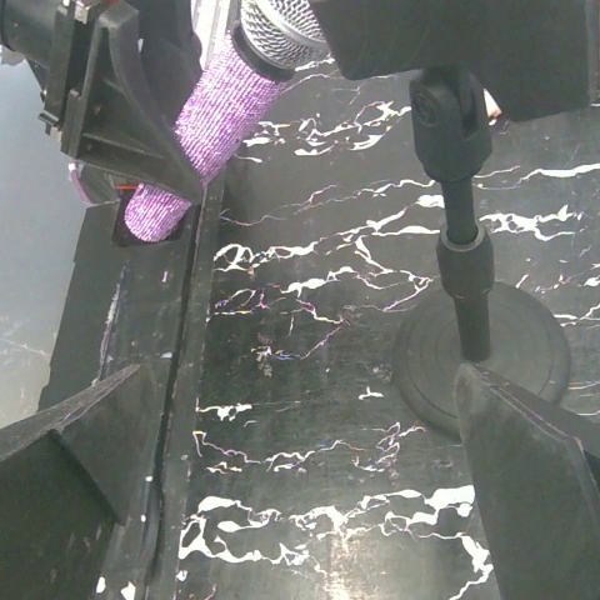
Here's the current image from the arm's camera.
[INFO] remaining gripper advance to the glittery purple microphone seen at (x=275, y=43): 182mm
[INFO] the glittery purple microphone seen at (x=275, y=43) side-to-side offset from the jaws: left by 13mm
